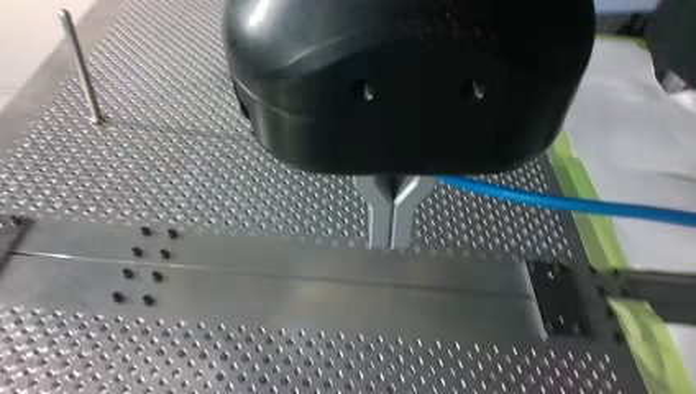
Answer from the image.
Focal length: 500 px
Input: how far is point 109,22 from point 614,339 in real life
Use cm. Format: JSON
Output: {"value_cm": 92.7}
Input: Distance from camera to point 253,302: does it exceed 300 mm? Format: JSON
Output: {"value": true}
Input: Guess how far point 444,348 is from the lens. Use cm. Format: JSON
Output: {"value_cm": 51.1}
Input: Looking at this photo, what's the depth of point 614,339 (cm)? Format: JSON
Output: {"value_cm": 54.1}
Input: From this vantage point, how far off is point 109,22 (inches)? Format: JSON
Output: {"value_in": 35.0}
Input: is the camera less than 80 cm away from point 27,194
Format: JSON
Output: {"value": true}
